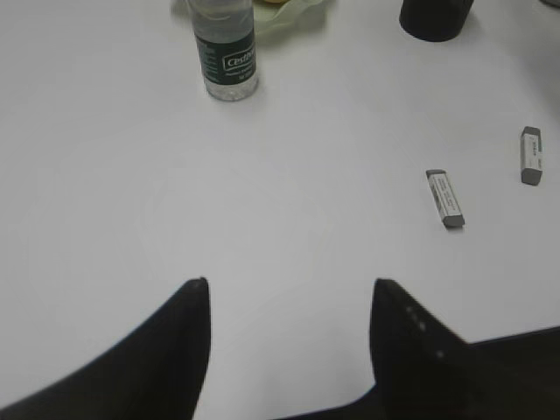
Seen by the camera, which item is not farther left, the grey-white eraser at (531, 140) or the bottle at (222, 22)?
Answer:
The grey-white eraser.
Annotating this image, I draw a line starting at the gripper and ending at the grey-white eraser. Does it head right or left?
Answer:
Right.
